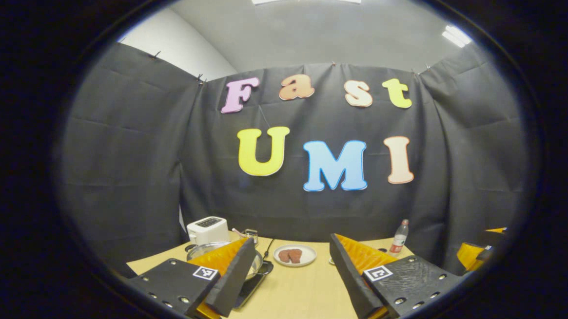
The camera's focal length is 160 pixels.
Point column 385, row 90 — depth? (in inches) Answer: Around 33.1 in.
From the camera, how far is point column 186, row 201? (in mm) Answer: Close to 1044 mm.
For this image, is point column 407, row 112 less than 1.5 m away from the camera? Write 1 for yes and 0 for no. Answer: 1
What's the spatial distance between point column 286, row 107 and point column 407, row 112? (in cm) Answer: Somewhere around 85.5 cm.
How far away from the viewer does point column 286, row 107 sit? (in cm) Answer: The depth is 98.2 cm.
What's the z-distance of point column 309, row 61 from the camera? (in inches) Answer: Around 80.3 in.
